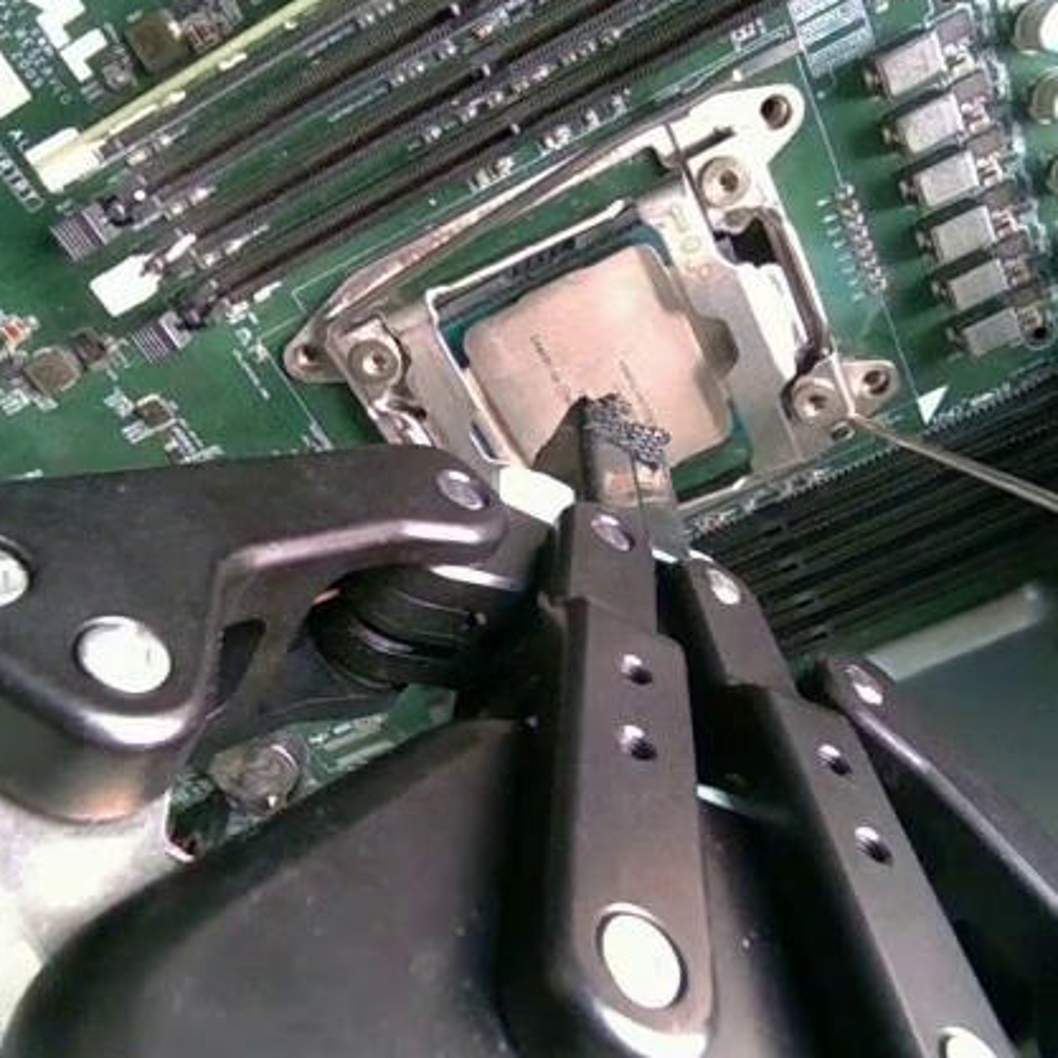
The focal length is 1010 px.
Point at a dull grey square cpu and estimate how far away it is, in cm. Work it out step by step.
Location: (572, 353)
Endpoints: (507, 426), (716, 322)
Apparent span = sqrt((716 - 507)^2 + (426 - 322)^2) = 233 px
Actual span: about 4.3 cm
Depth = focal length * actual span / apparent span = 1010 * 4.3 / 233 = 18.6 cm
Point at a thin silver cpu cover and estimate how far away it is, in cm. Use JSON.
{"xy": [780, 305], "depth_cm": 17.5}
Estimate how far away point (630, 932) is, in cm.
6.5
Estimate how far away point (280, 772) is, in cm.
23.5
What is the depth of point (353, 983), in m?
0.06
